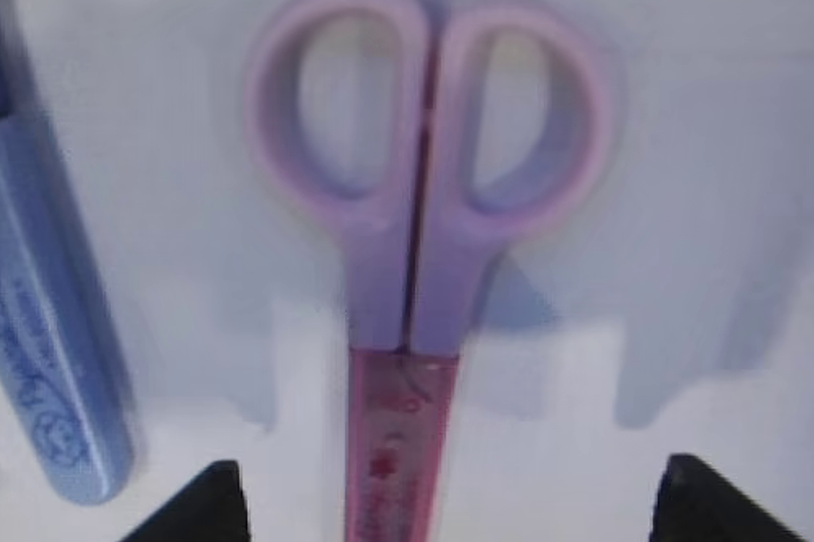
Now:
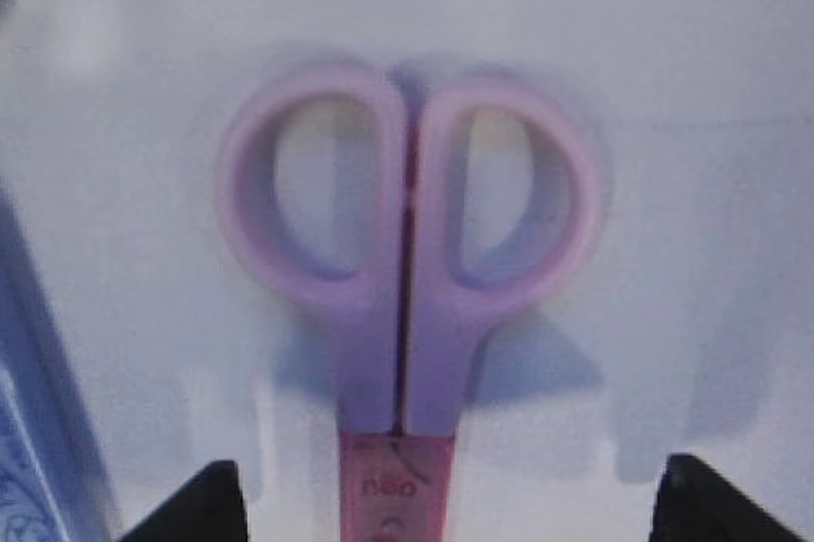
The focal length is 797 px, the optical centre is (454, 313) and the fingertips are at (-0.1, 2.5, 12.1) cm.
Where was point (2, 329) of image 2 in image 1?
[36, 231]
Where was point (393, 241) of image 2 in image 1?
[407, 162]
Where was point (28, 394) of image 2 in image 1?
[58, 294]
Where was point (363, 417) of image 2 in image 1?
[372, 334]
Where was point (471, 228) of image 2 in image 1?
[485, 151]
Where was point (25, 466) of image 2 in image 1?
[53, 365]
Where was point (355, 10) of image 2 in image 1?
out of view
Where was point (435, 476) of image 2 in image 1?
[438, 395]
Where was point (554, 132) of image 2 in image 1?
[571, 57]
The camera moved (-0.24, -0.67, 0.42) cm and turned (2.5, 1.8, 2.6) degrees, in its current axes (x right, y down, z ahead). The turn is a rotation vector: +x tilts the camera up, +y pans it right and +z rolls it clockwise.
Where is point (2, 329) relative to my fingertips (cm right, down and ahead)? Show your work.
Match in image 1: (36, 231)
Lens distortion: small
Corrected for the turn = (36, 231) rotated by (-2.5, -1.8, -2.6) degrees = (2, 285)
Disparity in y = 285 - 329 = -44 px
Pixels from centre = 285 - 313 = -28 px
Depth = (focal length * move down - pixels from centre * move ahead) / disparity = (797 * (-0.67) - (-28) * 0.42) / (-44) = (-533.99 - (-11.76)) / (-44) = -522.23 / (-44) = 11.9 cm
Right of the camera = (x - centre x) * depth / focal length = (2 - 454) * 11.9 / 797 = -6.7 cm
Down from the camera = (y - centre y) * depth / focal length = (329 - 313) * 11.9 / 797 = 0.2 cm
Offset = (right, down, depth) - fingertips = (-6.7, 0.2, 11.9) - (-0.1, 2.5, 12.1) = (-6.6, -2.3, -0.2) cm
Would closing now pinch that exact spot? no
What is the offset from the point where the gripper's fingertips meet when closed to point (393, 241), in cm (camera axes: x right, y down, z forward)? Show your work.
Match in image 1: (407, 162)
Lens distortion: small
Corrected for the turn = (407, 162) rotated by (-2.5, -1.8, -2.6) degrees = (376, 200)
Disparity in y = 200 - 241 = -41 px
Pixels from centre = 200 - 313 = -113 px
Depth = (focal length * move down - pixels from centre * move ahead) / disparity = (797 * (-0.67) - (-113) * 0.42) / (-41) = (-533.99 - (-47.46)) / (-41) = -486.53 / (-41) = 11.9 cm
Right of the camera = (x - centre x) * depth / focal length = (393 - 454) * 11.9 / 797 = -0.9 cm
Down from the camera = (y - centre y) * depth / focal length = (241 - 313) * 11.9 / 797 = -1.1 cm
Offset = (right, down, depth) - fingertips = (-0.9, -1.1, 11.9) - (-0.1, 2.5, 12.1) = (-0.8, -3.6, -0.2) cm
Would closing now pinch that exact spot? no
